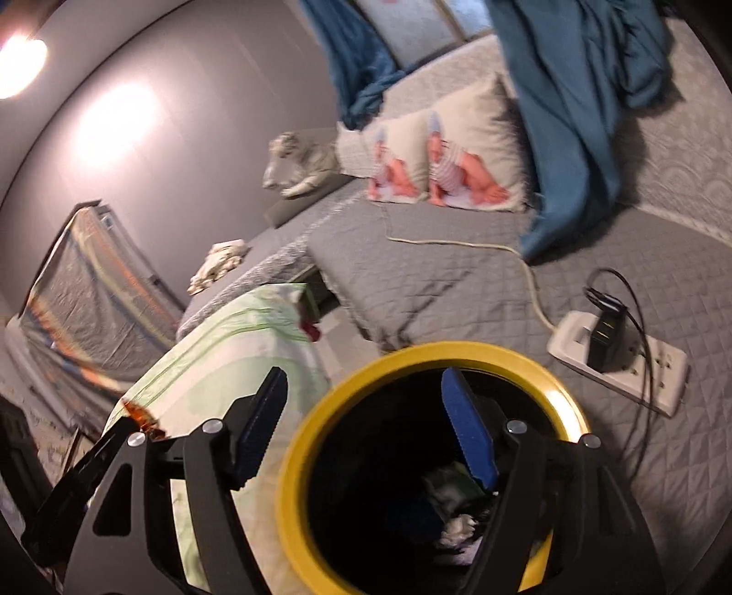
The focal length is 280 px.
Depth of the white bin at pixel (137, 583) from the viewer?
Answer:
Not in view
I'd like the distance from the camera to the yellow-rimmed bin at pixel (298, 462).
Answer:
9 inches
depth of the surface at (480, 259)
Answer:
22 inches
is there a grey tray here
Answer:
Nope
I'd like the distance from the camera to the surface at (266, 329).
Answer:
20 inches
